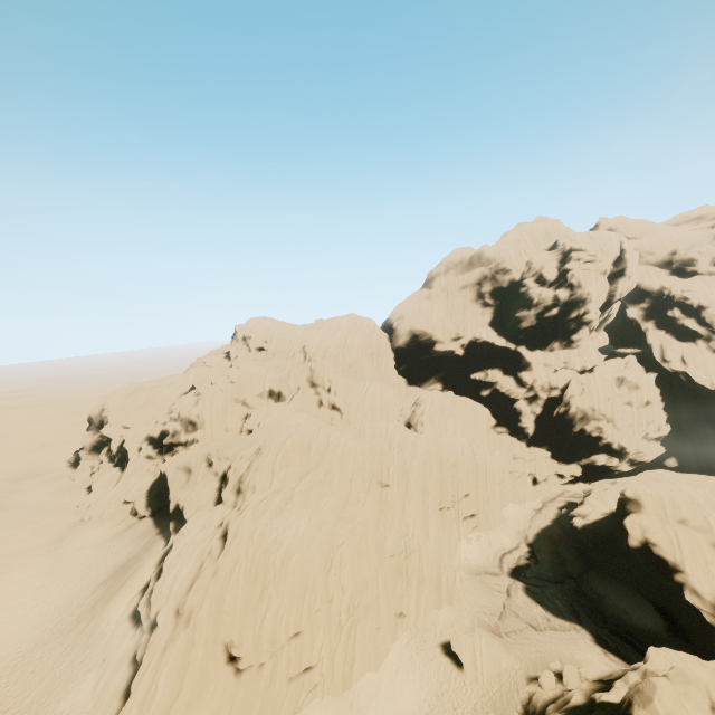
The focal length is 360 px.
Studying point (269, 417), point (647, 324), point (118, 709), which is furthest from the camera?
point (647, 324)

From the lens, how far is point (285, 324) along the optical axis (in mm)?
67812

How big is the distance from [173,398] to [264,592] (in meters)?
53.4

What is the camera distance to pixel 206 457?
43219mm

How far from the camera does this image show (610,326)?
243 feet

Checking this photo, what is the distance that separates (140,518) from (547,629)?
48.6 meters

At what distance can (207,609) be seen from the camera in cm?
2462

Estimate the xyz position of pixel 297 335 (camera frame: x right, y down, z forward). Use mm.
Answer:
(-10846, -3953, 64875)

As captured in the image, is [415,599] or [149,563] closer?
[415,599]

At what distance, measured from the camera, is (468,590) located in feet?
117

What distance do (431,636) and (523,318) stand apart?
4672 centimetres

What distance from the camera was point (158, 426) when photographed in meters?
55.4

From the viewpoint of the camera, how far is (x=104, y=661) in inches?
1056

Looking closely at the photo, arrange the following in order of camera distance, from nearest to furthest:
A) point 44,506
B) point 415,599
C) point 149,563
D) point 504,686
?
point 504,686 → point 415,599 → point 149,563 → point 44,506

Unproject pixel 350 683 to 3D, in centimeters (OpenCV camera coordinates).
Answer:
(-53, 2384, 2617)

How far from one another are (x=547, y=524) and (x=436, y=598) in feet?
67.3

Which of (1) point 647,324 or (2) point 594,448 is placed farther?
(1) point 647,324

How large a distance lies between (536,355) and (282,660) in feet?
173

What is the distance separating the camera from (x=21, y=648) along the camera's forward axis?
94.3ft

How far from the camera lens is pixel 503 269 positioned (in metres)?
66.1

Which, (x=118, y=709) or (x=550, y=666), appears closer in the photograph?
(x=118, y=709)

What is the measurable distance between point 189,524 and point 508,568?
33312 mm

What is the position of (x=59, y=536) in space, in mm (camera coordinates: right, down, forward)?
(-36696, 22100, 44062)
